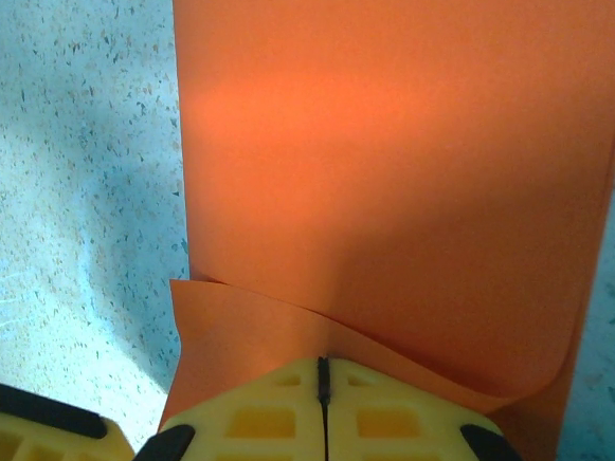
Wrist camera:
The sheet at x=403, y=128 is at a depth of 0.074 metres.
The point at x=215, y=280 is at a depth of 0.118 metres.
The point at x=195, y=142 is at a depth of 0.114 metres.
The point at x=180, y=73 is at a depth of 0.114 metres.
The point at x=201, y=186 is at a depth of 0.116 metres.
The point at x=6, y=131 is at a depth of 0.220 metres.
